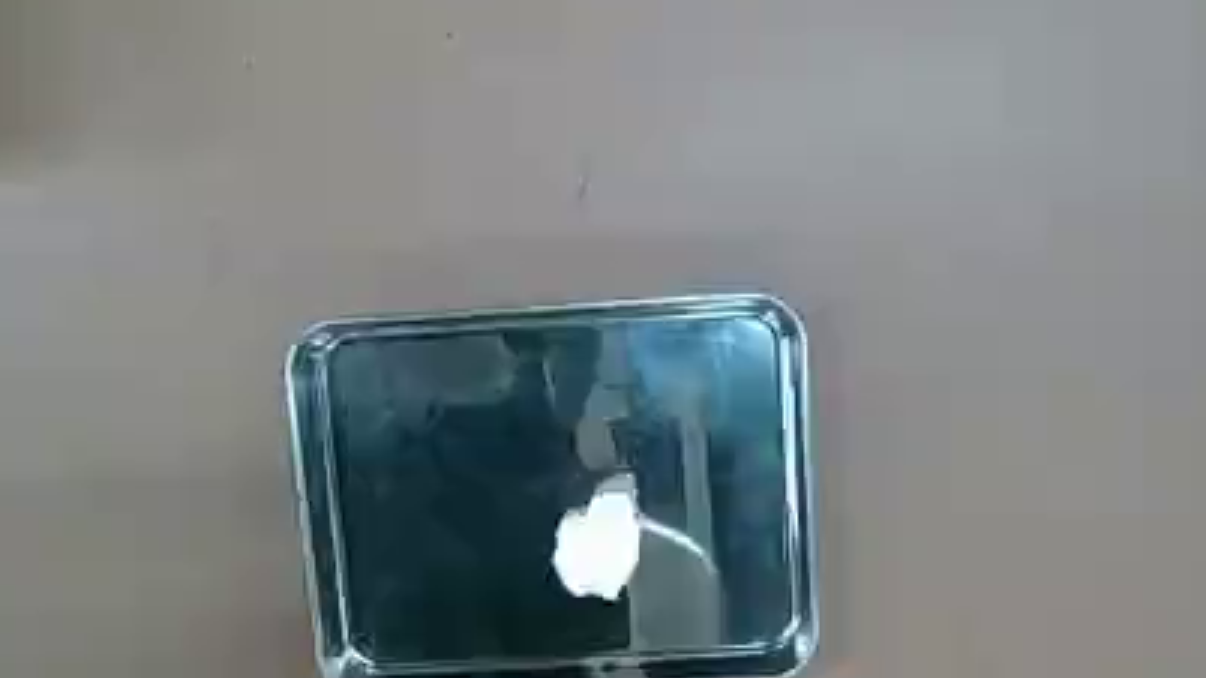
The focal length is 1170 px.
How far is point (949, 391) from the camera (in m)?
0.60
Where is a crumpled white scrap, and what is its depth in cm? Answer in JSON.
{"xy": [598, 544], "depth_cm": 61.4}
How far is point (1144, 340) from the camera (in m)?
0.60
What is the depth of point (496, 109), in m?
0.59
